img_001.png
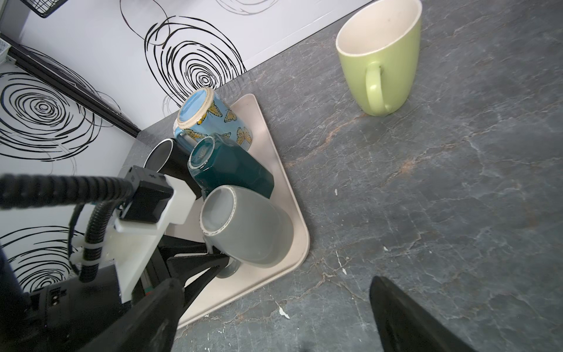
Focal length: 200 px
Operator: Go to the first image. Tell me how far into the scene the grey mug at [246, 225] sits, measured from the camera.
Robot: 20.3 cm
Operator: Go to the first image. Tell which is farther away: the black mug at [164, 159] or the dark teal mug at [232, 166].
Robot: the black mug
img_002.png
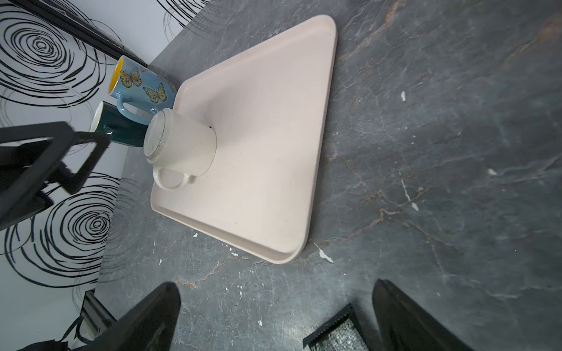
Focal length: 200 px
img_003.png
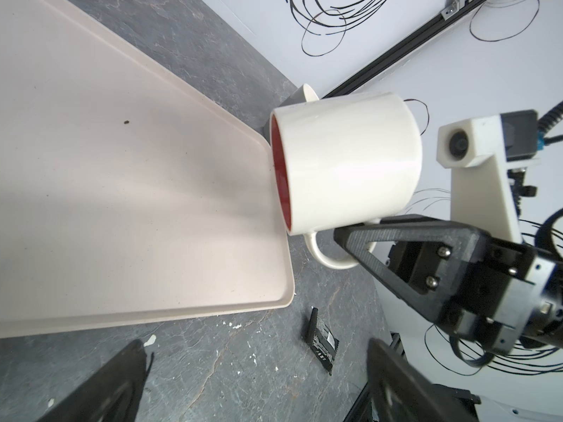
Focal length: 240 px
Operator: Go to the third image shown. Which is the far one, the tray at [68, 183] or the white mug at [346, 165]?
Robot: the tray
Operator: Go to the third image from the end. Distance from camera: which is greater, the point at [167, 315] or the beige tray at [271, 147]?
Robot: the beige tray at [271, 147]
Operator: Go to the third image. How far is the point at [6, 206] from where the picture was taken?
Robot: 13.6 cm
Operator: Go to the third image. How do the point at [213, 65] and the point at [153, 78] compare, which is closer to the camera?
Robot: the point at [153, 78]
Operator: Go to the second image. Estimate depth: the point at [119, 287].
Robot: 45.7 cm
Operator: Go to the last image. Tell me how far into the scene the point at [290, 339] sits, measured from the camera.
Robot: 32.5 cm
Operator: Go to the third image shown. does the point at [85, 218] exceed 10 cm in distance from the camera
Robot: yes
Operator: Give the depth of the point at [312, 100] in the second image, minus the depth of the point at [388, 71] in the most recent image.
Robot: -54.3 cm
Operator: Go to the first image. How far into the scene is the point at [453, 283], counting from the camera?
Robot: 16.9 cm
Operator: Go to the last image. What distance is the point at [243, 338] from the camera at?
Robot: 26.1 cm
